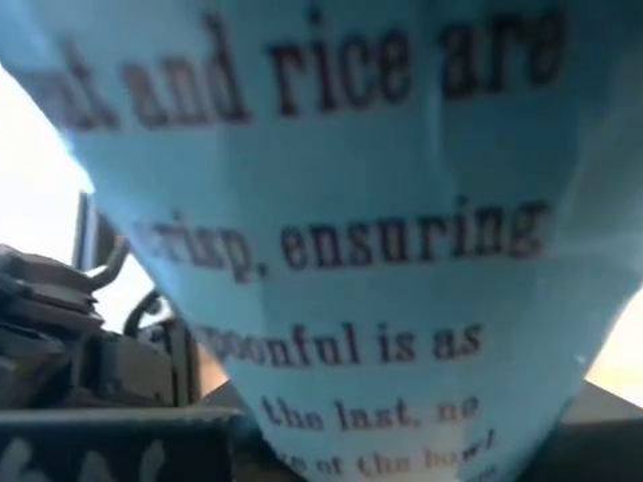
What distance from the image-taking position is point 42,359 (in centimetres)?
14.6

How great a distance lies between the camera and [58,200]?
0.342 metres

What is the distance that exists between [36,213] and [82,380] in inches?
8.95

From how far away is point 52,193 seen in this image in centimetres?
34.8

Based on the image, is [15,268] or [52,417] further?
[15,268]

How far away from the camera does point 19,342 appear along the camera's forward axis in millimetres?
120

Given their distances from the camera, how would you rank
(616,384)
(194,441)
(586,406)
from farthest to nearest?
(616,384) > (586,406) > (194,441)

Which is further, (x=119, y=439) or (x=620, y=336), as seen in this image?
(x=620, y=336)

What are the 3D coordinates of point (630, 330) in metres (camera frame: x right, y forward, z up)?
(0.139, 0.184, -0.040)

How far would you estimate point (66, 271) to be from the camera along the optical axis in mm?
161

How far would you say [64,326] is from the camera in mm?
161

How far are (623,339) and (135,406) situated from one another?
219mm

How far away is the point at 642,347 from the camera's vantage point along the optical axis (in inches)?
7.08

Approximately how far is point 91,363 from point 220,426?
0.163 m

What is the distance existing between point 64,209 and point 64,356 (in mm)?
206

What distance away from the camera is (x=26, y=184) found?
36.7 cm

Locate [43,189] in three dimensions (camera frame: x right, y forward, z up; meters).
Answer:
(-0.220, 0.356, 0.041)
